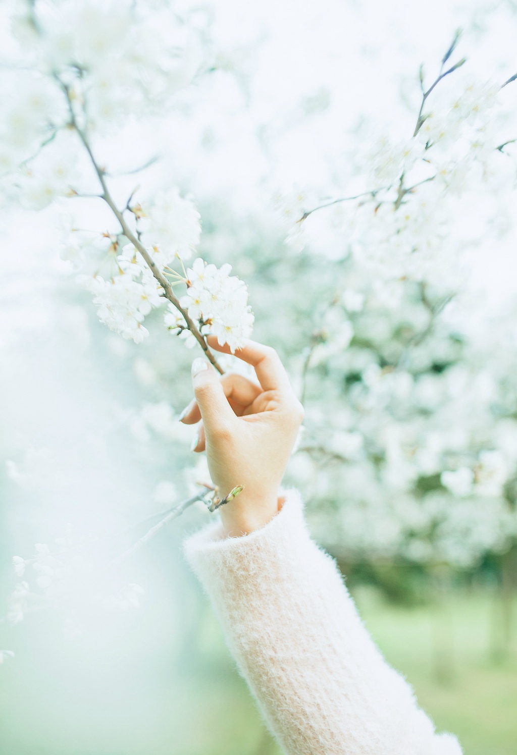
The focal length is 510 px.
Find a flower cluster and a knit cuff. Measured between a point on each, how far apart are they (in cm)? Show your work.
Flower cluster: pixel (127, 296), depth ≈ 38.6 cm
Knit cuff: pixel (247, 543), depth ≈ 41.1 cm
Difference in the image plane ≈ 21.3 cm
Depth difference = 41.1 − 38.6 = 2.5 cm
Straight-line distance = √(difference in the image plane² + depth difference²) = √(21.3² + 2.5²) = 21.4 cm
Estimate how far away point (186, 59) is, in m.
0.445
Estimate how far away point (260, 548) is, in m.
0.412
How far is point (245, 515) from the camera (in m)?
0.433
